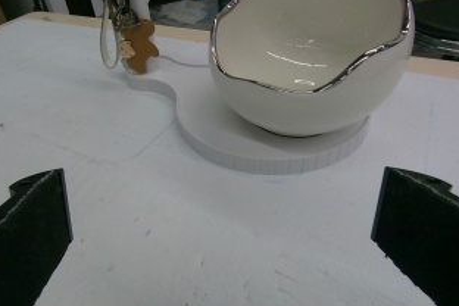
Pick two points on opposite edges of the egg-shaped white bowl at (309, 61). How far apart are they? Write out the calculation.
Physical size ≈ 11.9 cm
Edges: (211, 63), (406, 63)
Size in pixels = 406 - 211 = 195 px
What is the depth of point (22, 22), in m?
0.58
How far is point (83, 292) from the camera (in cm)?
18.6
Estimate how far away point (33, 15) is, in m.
0.66
